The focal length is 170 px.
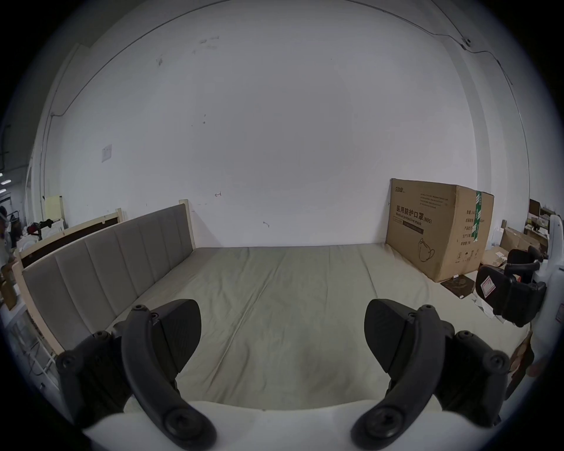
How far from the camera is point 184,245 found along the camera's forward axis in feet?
3.38

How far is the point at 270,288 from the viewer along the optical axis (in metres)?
0.71

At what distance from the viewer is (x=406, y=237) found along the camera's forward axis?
2.908 feet

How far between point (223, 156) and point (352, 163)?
88.2 cm

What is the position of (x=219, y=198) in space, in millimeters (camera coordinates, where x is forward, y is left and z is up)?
(1111, 439, 194)

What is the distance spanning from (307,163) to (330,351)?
1013 mm

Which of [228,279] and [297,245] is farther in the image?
[297,245]

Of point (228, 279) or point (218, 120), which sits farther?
point (218, 120)

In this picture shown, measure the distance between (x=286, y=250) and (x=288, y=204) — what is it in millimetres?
304

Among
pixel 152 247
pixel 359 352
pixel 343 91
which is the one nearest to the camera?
pixel 359 352

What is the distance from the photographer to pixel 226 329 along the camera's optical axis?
18.49 inches

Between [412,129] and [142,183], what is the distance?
2.27 m

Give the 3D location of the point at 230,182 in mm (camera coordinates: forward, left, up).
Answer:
(1079, 350, 301)

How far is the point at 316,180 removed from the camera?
106.4 cm

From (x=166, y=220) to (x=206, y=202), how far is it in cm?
33.9

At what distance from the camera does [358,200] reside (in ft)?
3.58

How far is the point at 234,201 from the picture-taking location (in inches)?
43.89

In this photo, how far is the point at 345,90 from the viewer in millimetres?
862

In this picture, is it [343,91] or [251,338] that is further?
[343,91]

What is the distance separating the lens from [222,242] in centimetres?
120.2

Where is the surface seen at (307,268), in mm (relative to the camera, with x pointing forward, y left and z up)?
(862, -134, -224)

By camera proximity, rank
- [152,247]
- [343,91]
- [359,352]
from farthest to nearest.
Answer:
[343,91] → [152,247] → [359,352]

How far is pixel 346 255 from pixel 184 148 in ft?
4.43
